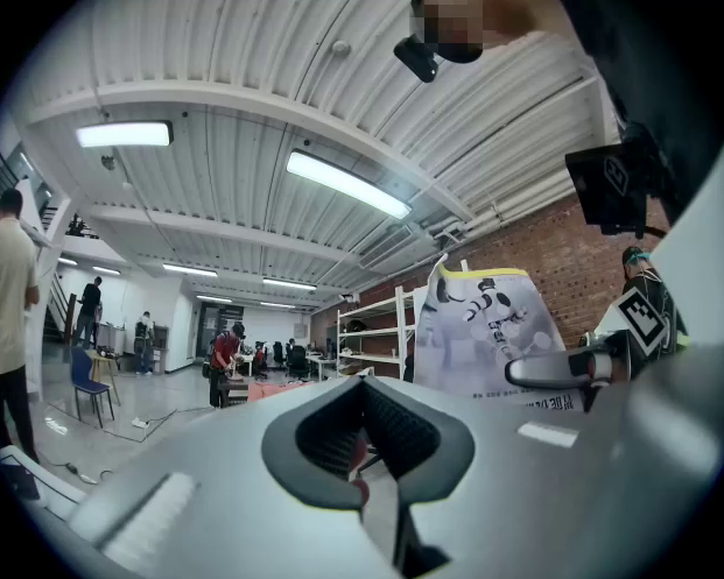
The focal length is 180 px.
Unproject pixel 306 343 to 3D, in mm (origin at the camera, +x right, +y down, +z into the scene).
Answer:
(-2106, 2035, 6287)

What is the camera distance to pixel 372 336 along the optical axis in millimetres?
3644

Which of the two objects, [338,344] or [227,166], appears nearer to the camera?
[227,166]

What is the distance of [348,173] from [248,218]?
1.706m

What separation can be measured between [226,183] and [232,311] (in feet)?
16.545

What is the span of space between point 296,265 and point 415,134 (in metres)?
3.153

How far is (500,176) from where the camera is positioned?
1.478 meters

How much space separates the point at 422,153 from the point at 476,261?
1.448 m

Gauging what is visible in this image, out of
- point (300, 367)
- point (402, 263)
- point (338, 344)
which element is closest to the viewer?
point (402, 263)

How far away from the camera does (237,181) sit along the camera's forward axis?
149.1 cm

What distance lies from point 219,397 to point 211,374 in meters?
0.407

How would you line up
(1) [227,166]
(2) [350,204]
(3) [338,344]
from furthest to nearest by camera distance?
(3) [338,344] > (2) [350,204] > (1) [227,166]

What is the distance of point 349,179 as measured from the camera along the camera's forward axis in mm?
1252

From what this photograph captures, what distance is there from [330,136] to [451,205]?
4.648 feet

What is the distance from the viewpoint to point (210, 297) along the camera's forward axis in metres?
4.348

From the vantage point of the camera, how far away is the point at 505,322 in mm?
170

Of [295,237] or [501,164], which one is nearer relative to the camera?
[501,164]

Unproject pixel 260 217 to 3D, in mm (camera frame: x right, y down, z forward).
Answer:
(-1399, -1006, 2121)

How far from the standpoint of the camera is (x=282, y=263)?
3.508m

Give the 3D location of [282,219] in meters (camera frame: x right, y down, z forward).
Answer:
(-1.095, -0.974, 2.208)

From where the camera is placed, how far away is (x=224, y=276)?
358.6 centimetres

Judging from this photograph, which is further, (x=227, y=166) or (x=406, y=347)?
(x=406, y=347)

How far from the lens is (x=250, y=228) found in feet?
7.390
